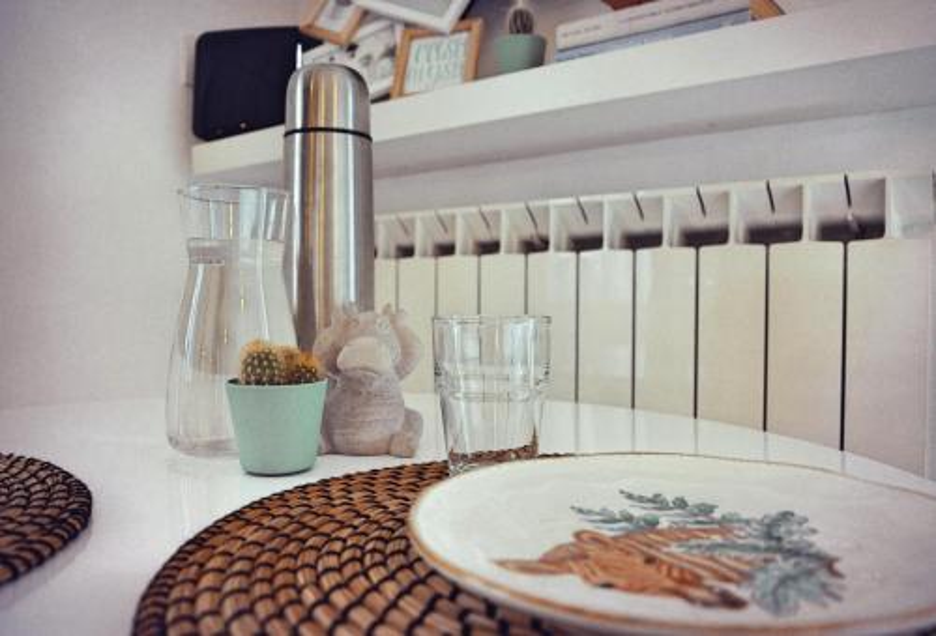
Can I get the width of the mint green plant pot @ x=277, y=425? 7.1 centimeters
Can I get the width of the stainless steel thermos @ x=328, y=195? 6.8 centimeters
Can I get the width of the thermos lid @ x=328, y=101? 7.2 centimeters
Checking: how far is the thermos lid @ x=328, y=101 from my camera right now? 81.6 centimeters
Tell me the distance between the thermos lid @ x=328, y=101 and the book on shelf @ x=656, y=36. 42.9 centimeters
